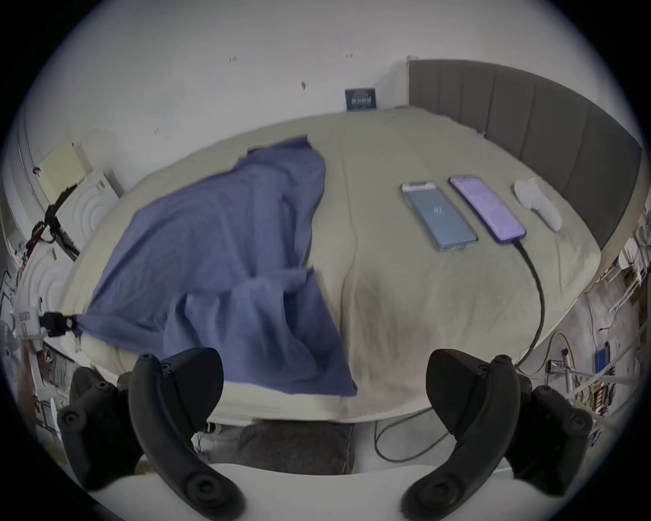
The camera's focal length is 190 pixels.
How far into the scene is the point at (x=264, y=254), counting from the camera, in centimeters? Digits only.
21.3
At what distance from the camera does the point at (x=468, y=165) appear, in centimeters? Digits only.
28.9
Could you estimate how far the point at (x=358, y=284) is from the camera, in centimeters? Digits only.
18.2
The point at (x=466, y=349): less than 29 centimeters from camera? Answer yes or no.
Yes
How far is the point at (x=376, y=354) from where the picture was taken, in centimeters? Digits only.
14.2
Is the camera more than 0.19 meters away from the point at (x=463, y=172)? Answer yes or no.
Yes
